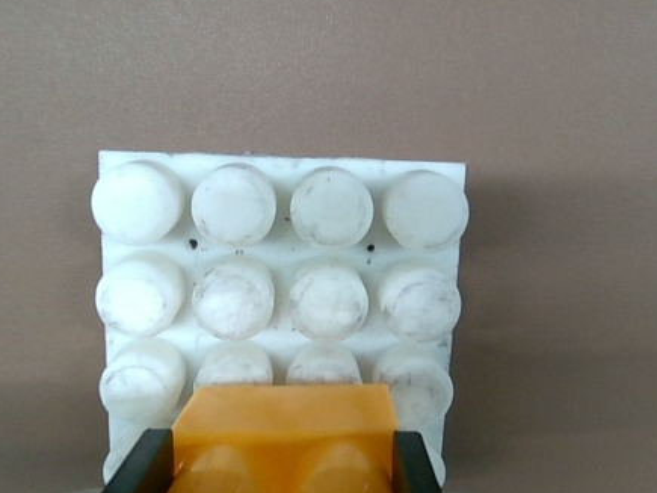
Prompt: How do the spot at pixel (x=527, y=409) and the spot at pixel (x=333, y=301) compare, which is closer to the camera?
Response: The spot at pixel (x=333, y=301).

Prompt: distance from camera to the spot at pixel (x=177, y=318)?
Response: 0.208 meters.

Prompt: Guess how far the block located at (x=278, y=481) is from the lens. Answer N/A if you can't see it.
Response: 0.148 meters.

